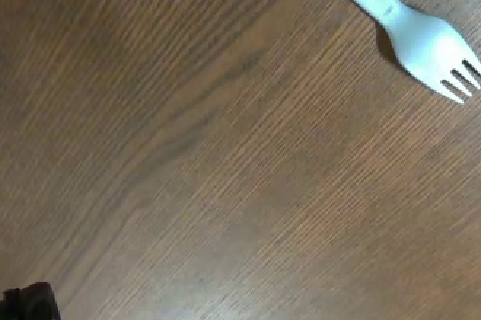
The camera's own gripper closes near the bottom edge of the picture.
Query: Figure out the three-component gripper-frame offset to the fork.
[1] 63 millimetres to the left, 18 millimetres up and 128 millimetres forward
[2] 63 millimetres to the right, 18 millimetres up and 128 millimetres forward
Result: 2
